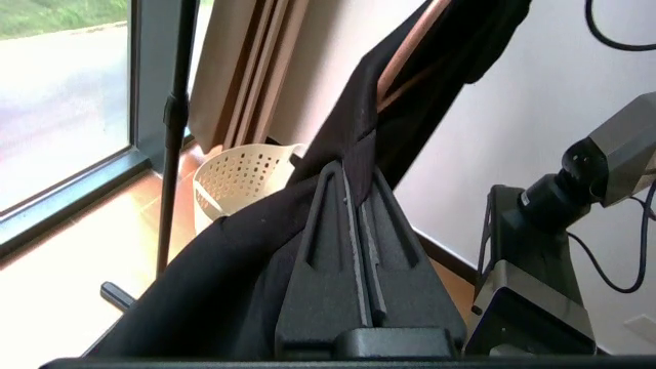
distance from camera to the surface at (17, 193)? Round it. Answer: ~97 cm
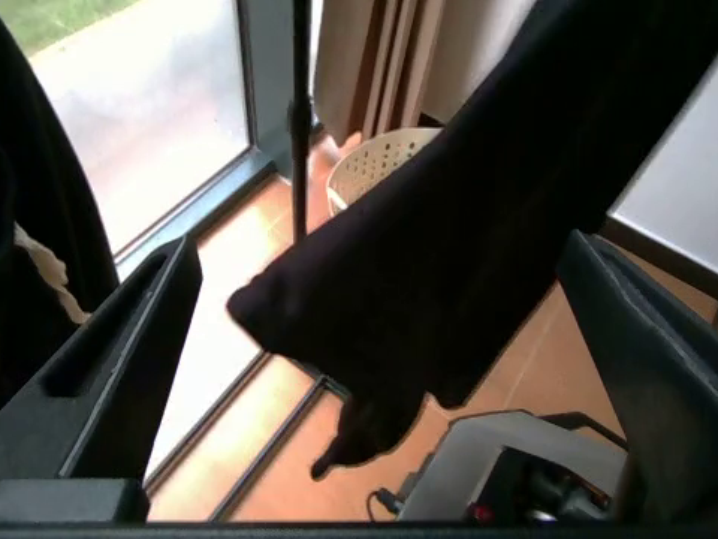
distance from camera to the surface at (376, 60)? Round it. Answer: ~132 cm
